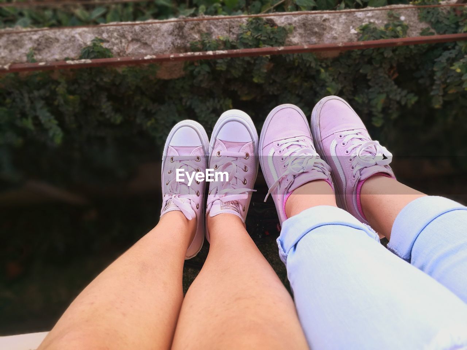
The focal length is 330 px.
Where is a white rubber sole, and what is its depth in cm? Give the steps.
Position in the image: (205, 149)
Endpoints: (186, 120), (197, 253)
Size in the image = √((197 - 186)² + (253 - 120)²) = 133 px
Physical size ≈ 24.5 cm
Depth = focal length × physical size / size in the image = 330 × 24.5 / 133 = 60.8 cm
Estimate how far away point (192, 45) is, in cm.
57.8
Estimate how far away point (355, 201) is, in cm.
49.3
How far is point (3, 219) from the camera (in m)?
0.71
